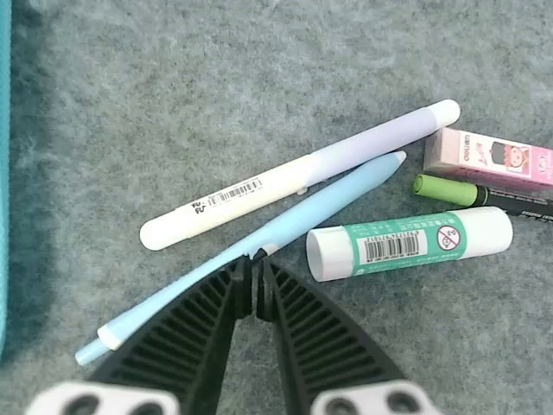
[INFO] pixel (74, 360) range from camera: 5.3 inches
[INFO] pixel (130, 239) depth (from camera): 5.8 inches
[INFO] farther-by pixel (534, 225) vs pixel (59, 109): 1.2 inches
